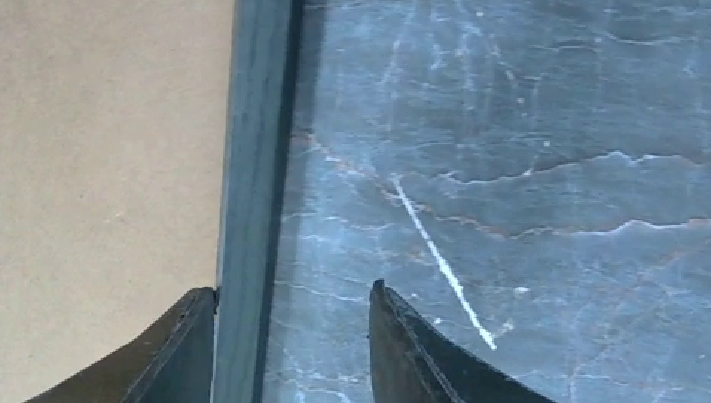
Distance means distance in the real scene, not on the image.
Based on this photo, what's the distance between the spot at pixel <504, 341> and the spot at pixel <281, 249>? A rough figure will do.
80 mm.
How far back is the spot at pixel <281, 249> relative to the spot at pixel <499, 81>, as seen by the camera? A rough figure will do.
29 mm.
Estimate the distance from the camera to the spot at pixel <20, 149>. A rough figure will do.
205 mm.
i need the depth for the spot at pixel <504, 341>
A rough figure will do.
217 mm.
